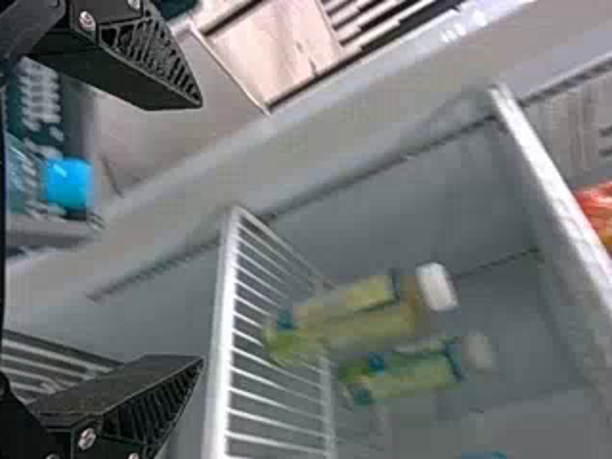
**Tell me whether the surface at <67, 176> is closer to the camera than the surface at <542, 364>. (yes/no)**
Yes.

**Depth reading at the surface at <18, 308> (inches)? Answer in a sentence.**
That's 24.4in.

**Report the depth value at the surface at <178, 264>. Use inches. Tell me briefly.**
21.6in, roughly.

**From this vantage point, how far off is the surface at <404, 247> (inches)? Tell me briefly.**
Around 21.6in.

